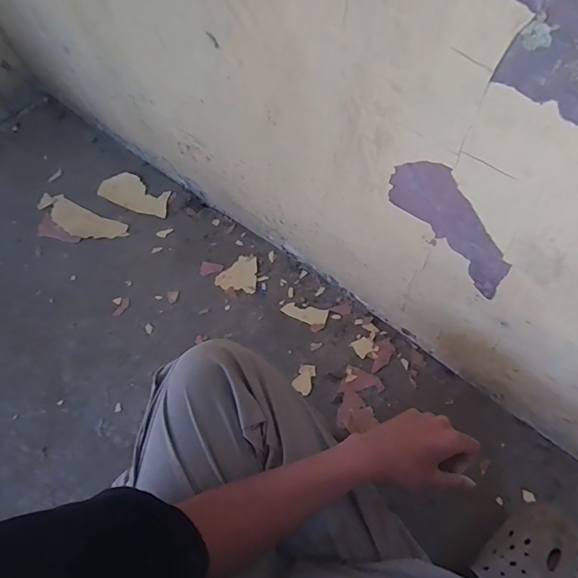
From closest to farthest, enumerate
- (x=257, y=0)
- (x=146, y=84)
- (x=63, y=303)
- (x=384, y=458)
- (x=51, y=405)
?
1. (x=257, y=0)
2. (x=384, y=458)
3. (x=146, y=84)
4. (x=51, y=405)
5. (x=63, y=303)

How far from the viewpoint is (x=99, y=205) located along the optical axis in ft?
3.254

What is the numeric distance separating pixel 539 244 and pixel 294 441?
0.344m

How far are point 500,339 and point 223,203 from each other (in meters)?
0.587

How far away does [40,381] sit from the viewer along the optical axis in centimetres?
80.0

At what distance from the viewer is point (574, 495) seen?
2.109 ft

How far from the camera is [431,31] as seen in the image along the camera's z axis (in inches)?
12.14

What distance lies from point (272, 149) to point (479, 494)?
0.590 metres

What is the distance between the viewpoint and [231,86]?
0.535 m

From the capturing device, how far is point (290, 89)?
46.4cm

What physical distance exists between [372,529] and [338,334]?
1.042 feet

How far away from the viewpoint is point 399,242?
53.7cm

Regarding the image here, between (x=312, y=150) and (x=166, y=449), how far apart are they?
39.6cm

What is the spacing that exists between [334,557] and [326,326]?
1.191ft

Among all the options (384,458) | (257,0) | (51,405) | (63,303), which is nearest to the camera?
(257,0)

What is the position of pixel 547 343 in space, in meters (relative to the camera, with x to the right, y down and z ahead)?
(0.299, 0.063, 0.494)

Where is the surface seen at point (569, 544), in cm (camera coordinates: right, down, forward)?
(34.2, 31.1, 51.9)

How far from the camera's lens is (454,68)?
12.58 inches

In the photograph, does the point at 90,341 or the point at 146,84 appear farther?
the point at 90,341

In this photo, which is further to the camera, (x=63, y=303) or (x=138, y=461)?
(x=63, y=303)

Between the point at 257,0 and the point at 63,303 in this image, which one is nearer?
the point at 257,0

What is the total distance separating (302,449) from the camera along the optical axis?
20.55 inches

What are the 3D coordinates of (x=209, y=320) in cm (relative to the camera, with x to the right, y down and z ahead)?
(-15.0, 6.0, 81.0)
